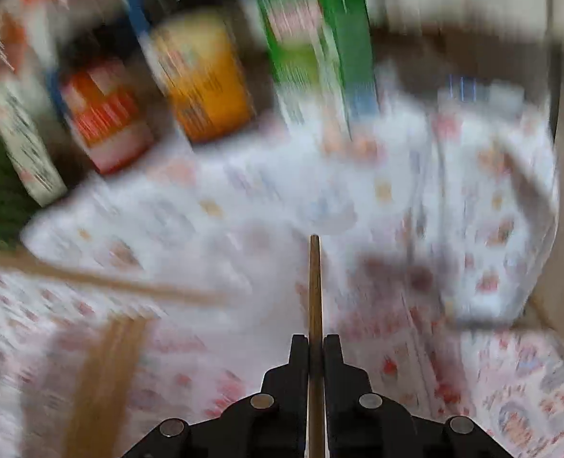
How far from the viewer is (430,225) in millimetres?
231

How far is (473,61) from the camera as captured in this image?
0.729 feet

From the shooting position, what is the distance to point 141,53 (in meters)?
0.223

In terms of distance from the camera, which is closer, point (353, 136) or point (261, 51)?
point (353, 136)

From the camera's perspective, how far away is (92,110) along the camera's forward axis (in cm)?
19.7

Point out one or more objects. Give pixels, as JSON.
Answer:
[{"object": "single chopstick", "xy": [315, 289]}]

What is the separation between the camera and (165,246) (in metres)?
0.249

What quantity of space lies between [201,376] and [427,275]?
0.233 metres

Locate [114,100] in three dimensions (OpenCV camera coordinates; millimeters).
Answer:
(-143, -112, 203)

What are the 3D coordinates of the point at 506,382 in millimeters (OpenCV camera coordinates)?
(170, 113, 152)

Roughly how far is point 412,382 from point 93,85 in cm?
34.0

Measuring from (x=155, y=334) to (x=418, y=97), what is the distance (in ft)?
1.101

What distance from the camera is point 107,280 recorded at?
10.76 inches

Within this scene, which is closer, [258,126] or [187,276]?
[258,126]

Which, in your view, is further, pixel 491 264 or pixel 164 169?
pixel 491 264

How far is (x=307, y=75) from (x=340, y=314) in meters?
0.195

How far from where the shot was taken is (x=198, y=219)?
0.765 ft

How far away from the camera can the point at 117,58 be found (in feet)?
0.634
